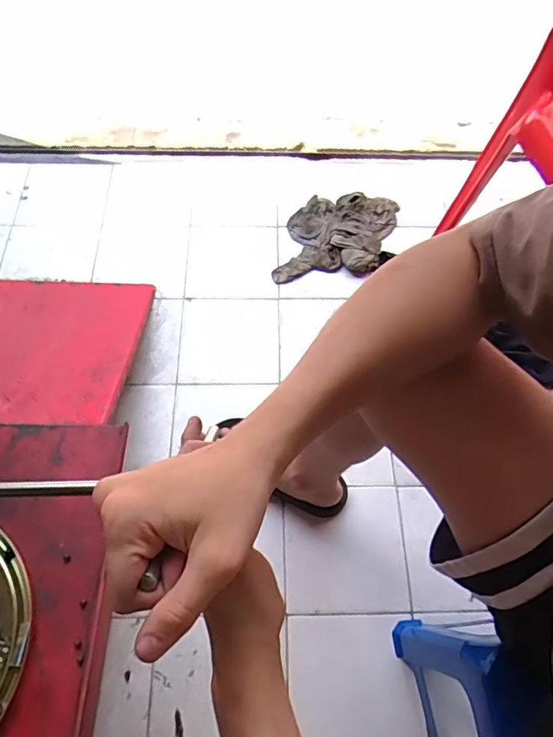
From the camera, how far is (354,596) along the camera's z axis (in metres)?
0.805

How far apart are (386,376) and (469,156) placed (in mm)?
1199

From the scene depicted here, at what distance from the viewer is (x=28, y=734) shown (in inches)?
17.39

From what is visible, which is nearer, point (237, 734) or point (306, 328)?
point (237, 734)

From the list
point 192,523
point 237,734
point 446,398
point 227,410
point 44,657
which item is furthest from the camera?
point 227,410

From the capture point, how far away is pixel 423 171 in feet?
4.220

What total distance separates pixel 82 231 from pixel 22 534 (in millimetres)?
846

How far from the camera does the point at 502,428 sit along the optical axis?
400mm

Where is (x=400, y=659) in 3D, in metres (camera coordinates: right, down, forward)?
(0.189, 0.444, 0.763)

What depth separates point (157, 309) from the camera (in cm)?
104.8

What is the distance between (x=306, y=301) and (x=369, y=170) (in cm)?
45.9

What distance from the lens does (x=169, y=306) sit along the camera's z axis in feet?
3.476

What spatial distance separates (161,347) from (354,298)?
71.4 centimetres

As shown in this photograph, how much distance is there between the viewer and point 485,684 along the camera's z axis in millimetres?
531

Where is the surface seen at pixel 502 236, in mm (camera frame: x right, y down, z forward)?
(150, -88, 332)

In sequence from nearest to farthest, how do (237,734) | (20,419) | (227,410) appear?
1. (237,734)
2. (20,419)
3. (227,410)

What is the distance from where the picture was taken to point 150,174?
4.335 feet

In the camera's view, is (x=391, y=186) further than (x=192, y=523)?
Yes

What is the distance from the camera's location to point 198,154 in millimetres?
1320

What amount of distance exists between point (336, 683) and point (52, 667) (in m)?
0.458

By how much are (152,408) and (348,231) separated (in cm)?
57.3

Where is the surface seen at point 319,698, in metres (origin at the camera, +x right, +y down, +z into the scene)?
(0.064, 0.487, 0.739)

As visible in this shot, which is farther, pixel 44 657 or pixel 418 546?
pixel 418 546
